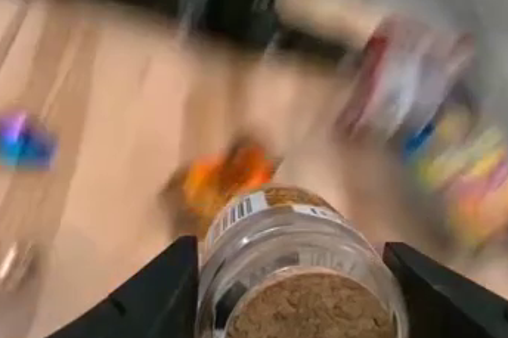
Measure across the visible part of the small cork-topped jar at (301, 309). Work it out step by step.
Physical size ≈ 3.5 cm
Edges: (198, 309), (405, 309)
Size in pixels = 405 - 198 = 207 px
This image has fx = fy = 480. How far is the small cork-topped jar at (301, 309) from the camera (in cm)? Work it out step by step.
Depth = focal length × physical size / size in pixels = 480 × 3.5 / 207 = 8.1 cm
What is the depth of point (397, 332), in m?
0.080
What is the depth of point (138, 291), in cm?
7.7
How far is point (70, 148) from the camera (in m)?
0.429
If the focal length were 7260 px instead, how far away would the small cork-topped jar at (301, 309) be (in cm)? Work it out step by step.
Depth = focal length × physical size / size in pixels = 7260 × 3.5 / 207 = 122.8 cm
